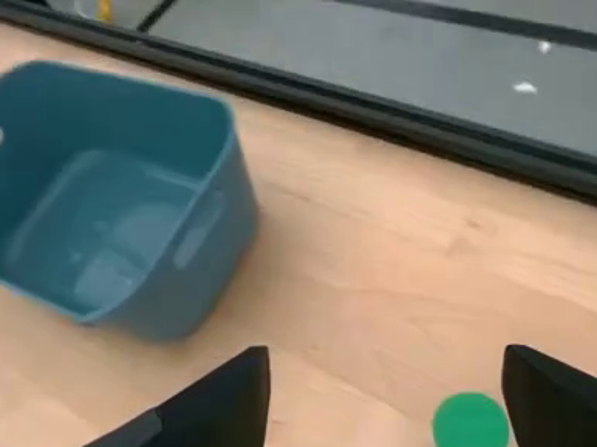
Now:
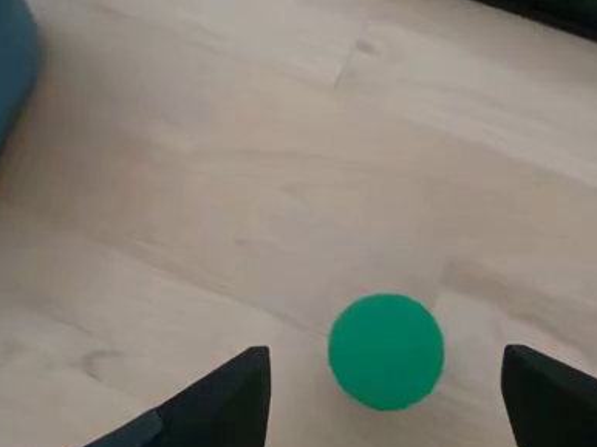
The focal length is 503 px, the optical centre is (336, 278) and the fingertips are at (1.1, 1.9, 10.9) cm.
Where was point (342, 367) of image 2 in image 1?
[440, 445]
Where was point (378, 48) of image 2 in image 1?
[480, 225]
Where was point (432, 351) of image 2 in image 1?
[501, 431]
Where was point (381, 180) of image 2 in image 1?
[479, 317]
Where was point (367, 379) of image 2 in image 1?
out of view
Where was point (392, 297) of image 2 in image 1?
[473, 394]
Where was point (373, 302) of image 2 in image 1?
[460, 397]
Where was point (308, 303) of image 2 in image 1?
[419, 401]
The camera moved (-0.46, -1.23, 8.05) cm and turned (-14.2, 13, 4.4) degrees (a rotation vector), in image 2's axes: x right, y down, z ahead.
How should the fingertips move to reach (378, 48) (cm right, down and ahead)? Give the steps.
Same point in image 1: (480, 225)
Lens distortion: small
With the camera's turn undone = (480, 225) rotated by (14.2, -13, -4.4) degrees = (357, 90)
Disparity in y = 90 - 48 = 42 px
Pixels from centre = 90 - 278 = -188 px
Depth = (focal length * move down - pixels from centre * move ahead) / disparity = (503 * (-1.23) - (-188) * 8.05) / 42 = (-618.69 - (-1513.4)) / 42 = 894.71 / 42 = 21.3 cm
Right of the camera = (x - centre x) * depth / focal length = (378 - 336) * 21.3 / 503 = 1.8 cm
Down from the camera = (y - centre y) * depth / focal length = (48 - 278) * 21.3 / 503 = -9.7 cm
From the fingertips = (right, down, depth) - fingertips = (1.8, -9.7, 21.3) - (1.1, 1.9, 10.9) = (0.7, -11.6, 10.4) cm
Between the fingers? no
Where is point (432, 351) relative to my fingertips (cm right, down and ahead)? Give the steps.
Same point in image 1: (501, 431)
Lens distortion: small
With the camera's turn undone = (501, 431) rotated by (14.2, -13, -4.4) degrees = (383, 290)
Disparity in y = 290 - 351 = -61 px
Pixels from centre = 290 - 278 = 12 px
Depth = (focal length * move down - pixels from centre * move ahead) / disparity = (503 * (-1.23) - 12 * 8.05) / (-61) = (-618.69 - 96.6) / (-61) = -715.29 / (-61) = 11.7 cm
Right of the camera = (x - centre x) * depth / focal length = (432 - 336) * 11.7 / 503 = 2.2 cm
Down from the camera = (y - centre y) * depth / focal length = (351 - 278) * 11.7 / 503 = 1.7 cm
From the fingertips = (right, down, depth) - fingertips = (2.2, 1.7, 11.7) - (1.1, 1.9, 10.9) = (1.1, -0.2, 0.8) cm
Between the fingers? maybe
